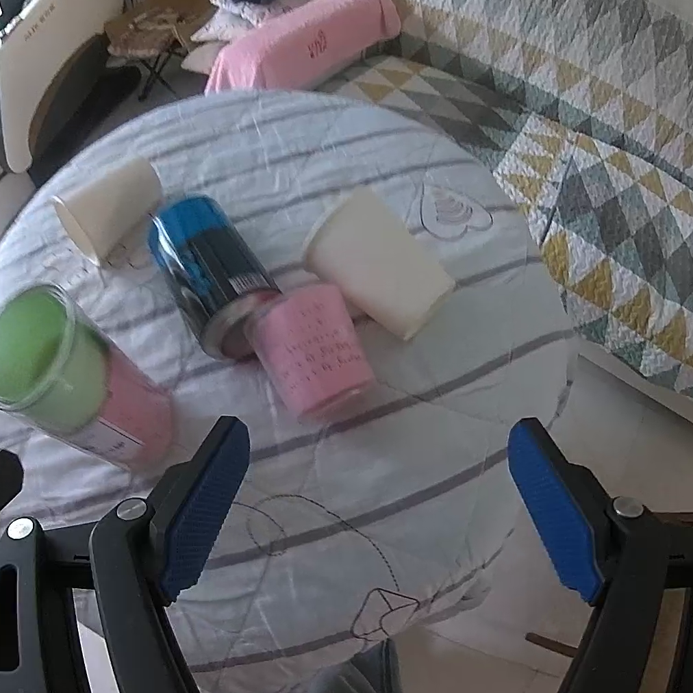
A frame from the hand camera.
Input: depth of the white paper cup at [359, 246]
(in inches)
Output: about 10.4 inches
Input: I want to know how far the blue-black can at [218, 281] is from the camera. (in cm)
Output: about 24.6 centimetres
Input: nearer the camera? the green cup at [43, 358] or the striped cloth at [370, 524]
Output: the green cup
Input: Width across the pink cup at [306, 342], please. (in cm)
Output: about 5.7 centimetres
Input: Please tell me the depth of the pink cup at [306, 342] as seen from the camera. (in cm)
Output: about 23.7 centimetres
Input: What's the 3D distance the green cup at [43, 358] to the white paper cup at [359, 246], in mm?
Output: about 195 millimetres
